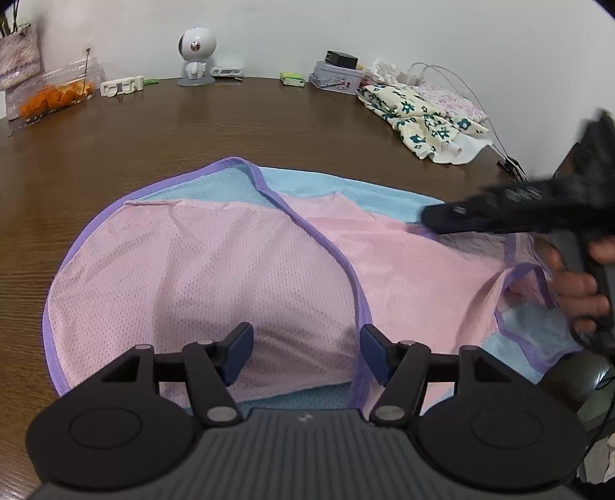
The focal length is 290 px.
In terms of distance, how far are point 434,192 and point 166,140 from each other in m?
0.35

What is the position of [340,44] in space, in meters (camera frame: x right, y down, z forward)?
(0.078, -0.532, 0.564)

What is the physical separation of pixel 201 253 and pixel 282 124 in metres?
0.28

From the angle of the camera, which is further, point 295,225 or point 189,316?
point 295,225

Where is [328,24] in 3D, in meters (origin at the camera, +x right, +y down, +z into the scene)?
(0.045, -0.565, 0.521)

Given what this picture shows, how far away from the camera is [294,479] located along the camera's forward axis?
40 mm

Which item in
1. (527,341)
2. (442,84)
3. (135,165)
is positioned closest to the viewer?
(527,341)

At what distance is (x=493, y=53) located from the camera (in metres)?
0.57

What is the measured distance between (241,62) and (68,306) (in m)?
0.66

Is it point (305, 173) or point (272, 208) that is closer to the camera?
point (272, 208)

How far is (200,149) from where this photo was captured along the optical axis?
0.31 m

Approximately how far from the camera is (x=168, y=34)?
45.4 cm

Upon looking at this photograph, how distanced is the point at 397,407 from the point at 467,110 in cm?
67.4

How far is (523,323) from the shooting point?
21.2 centimetres

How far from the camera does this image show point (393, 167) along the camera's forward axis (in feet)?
1.19

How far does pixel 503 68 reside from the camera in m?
0.61

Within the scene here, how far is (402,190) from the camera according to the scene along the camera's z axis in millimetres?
317

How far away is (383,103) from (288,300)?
0.48 meters

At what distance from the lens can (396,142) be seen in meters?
0.44

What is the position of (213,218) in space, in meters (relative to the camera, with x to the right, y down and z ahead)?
(-0.078, -0.034, 0.227)

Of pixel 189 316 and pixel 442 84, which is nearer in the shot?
pixel 189 316

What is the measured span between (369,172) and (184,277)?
9.99 inches

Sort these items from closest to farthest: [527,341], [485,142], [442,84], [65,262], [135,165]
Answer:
[65,262] → [527,341] → [135,165] → [485,142] → [442,84]
